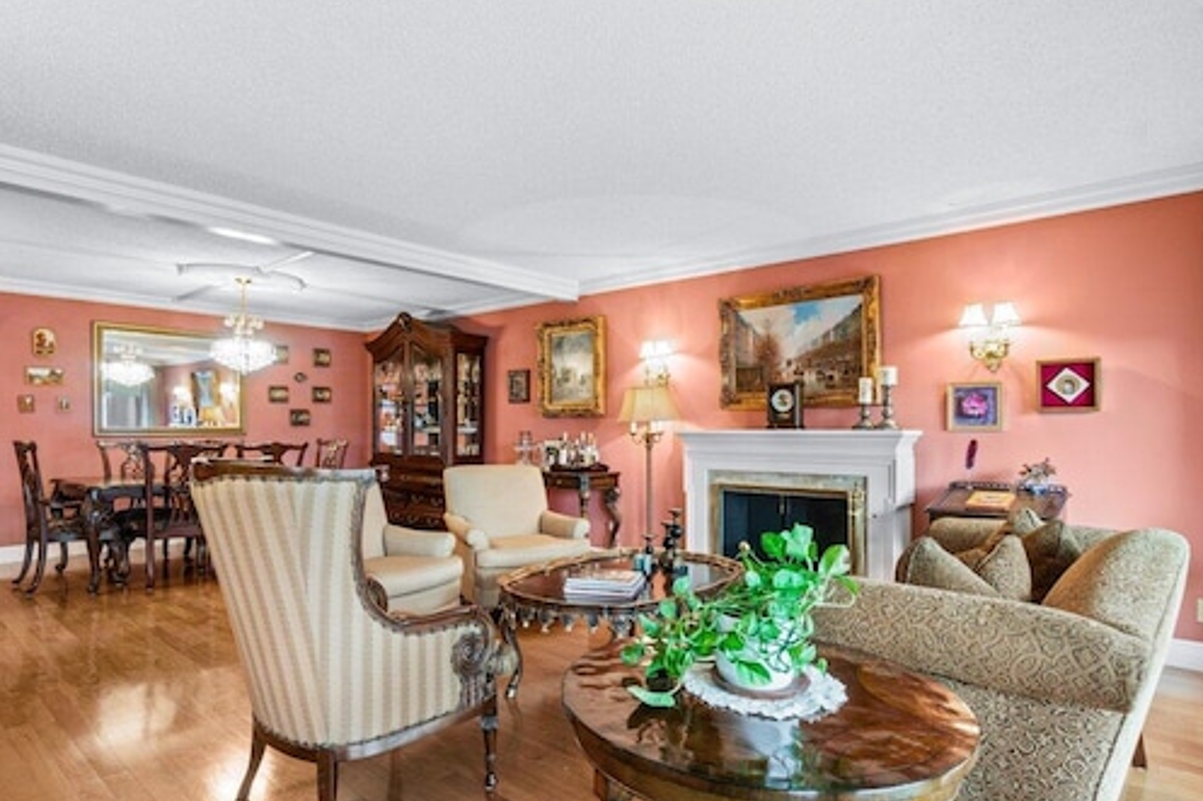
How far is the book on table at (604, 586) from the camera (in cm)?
266.8
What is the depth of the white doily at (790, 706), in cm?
128.6
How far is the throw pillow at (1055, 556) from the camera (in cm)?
229.9
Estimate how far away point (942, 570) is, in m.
1.952
